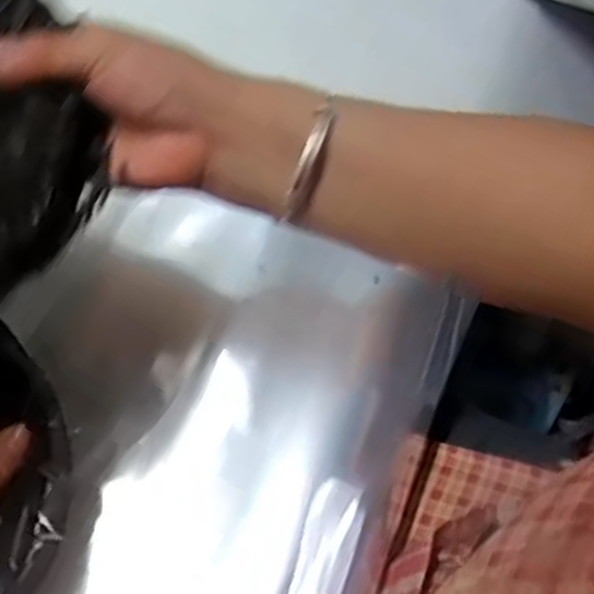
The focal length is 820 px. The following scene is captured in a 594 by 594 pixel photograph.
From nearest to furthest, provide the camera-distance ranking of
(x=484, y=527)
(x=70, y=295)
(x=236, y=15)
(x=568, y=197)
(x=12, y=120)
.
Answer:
1. (x=12, y=120)
2. (x=568, y=197)
3. (x=484, y=527)
4. (x=236, y=15)
5. (x=70, y=295)

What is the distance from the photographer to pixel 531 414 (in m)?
0.988

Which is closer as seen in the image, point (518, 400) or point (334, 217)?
point (334, 217)

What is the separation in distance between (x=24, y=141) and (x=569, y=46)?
0.458 metres

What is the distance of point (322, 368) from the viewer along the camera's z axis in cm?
62.7

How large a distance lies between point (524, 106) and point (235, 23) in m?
0.247

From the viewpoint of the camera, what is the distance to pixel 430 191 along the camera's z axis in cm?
35.7

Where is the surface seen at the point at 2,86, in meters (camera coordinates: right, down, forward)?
(-0.122, -0.087, 0.319)

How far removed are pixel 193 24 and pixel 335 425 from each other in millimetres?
355

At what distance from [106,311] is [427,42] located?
462 millimetres

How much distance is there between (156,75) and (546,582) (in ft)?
0.753

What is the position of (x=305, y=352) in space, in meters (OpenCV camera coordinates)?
(0.004, 0.039, 0.628)

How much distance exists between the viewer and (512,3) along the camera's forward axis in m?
0.604

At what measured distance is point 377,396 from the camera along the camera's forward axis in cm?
62.3

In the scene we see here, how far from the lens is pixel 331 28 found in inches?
25.64

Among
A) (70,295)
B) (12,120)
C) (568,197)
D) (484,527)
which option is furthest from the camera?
(70,295)

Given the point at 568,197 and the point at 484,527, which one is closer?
the point at 568,197

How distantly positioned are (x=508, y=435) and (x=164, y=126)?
748 mm

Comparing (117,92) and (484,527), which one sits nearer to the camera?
(117,92)

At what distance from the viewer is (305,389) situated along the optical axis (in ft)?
2.070

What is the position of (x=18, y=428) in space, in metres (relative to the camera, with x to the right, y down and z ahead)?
(-0.134, 0.062, 0.389)

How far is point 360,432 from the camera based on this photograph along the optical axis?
622 millimetres

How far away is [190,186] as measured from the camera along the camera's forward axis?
36.2cm
